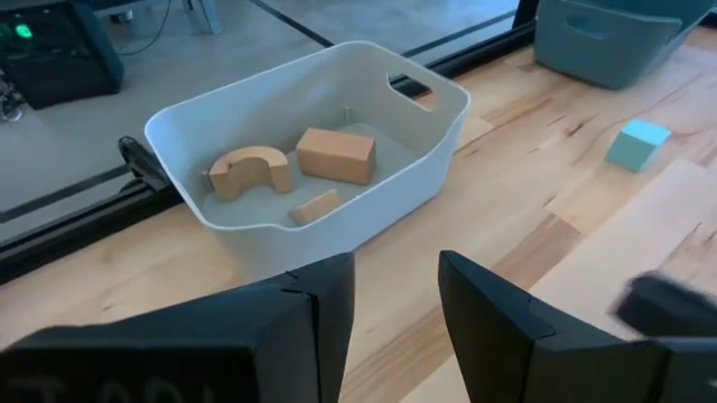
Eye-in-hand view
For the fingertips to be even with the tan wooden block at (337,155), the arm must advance 18.8 centimetres.
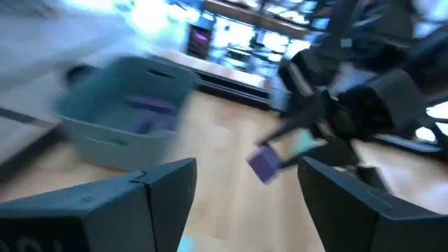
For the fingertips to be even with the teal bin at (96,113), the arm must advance 23.1 centimetres.
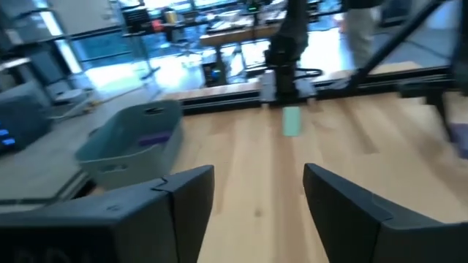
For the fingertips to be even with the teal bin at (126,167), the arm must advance 21.9 centimetres.
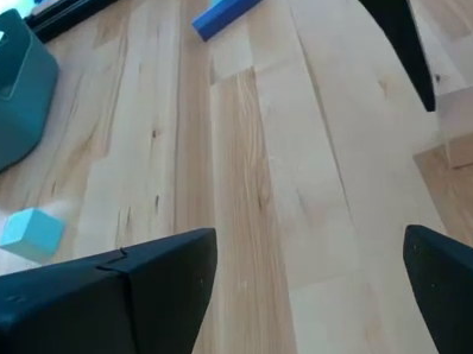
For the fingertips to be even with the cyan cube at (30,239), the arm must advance 16.5 centimetres.
